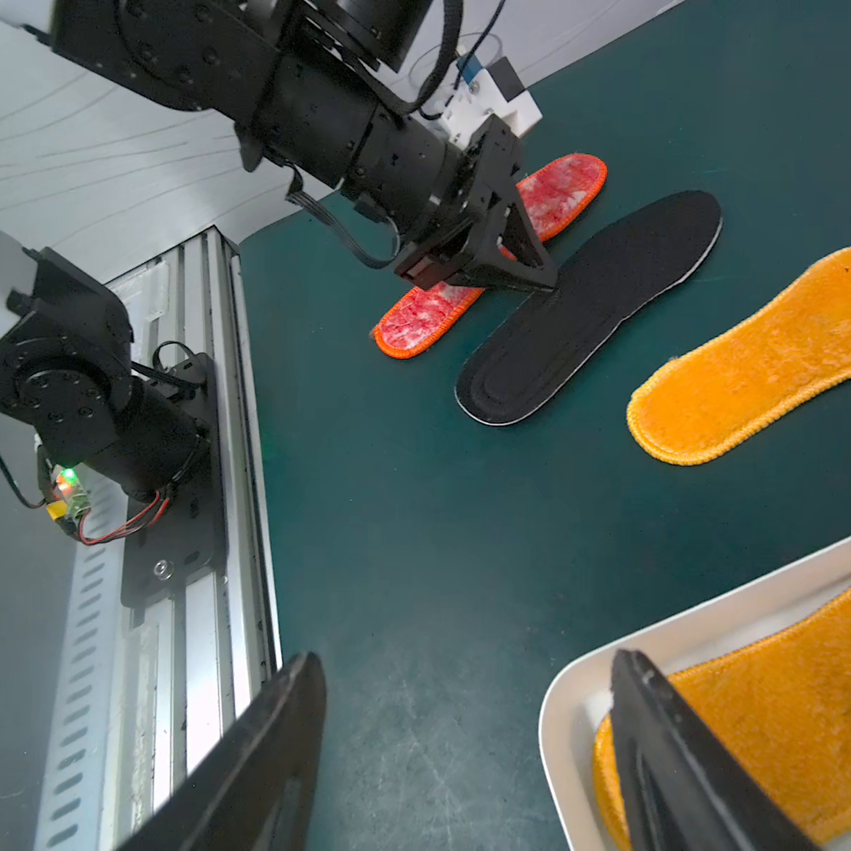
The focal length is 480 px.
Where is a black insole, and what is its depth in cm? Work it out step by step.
Location: (649, 249)
Endpoints: (465, 410), (710, 194)
Size in pixels = √((710 - 465)² + (410 - 194)²) = 327 px
Actual size ≈ 25.2 cm
Distance from the camera = focal length · actual size / size in pixels = 480 · 25.2 / 327 = 37.0 cm
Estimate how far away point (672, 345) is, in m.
0.313
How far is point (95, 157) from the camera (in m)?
0.510
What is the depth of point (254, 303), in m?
0.480
